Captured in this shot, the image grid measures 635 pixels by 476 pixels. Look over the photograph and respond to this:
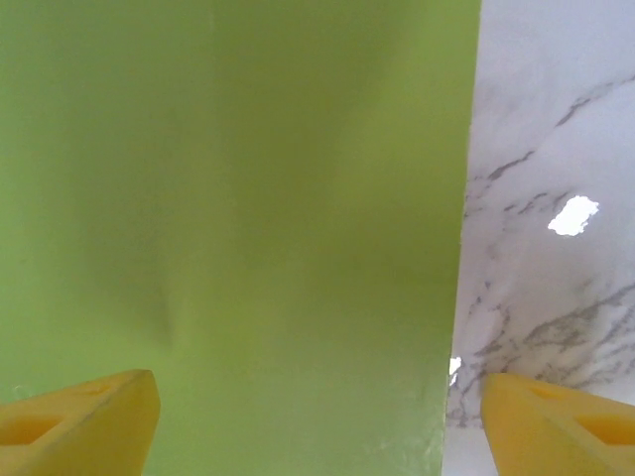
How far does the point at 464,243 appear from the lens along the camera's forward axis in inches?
3.42

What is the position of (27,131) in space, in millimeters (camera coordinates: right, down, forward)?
(-74, -28, 99)

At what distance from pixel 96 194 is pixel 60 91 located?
0.03 m

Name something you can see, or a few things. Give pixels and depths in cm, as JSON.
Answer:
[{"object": "cover", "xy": [238, 217], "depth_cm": 9.5}]

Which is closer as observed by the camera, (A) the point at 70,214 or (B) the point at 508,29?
(B) the point at 508,29

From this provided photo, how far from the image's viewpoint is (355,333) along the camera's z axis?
9.8 cm

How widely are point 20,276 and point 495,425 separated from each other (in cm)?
13.3

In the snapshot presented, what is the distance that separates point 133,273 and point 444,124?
3.41 inches

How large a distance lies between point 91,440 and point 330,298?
56mm

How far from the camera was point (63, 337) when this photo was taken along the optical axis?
0.385 ft

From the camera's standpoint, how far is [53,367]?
0.399 feet

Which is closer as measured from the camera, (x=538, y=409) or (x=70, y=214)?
(x=538, y=409)

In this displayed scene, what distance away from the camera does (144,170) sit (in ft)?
0.32

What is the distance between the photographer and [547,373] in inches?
3.59

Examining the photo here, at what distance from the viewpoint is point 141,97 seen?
91mm

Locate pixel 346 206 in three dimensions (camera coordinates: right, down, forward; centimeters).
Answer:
(0.7, -0.8, 9.0)

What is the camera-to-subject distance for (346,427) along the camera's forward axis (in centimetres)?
10.7
